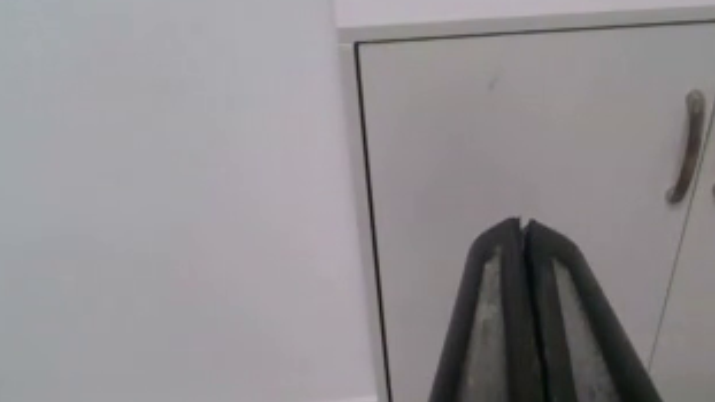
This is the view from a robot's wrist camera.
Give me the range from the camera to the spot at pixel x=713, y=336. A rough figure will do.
About 75 cm.
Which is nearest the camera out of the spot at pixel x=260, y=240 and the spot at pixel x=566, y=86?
The spot at pixel x=566, y=86.
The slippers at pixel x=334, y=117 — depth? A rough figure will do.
Not in frame.
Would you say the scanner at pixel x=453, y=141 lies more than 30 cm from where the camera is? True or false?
Not visible.
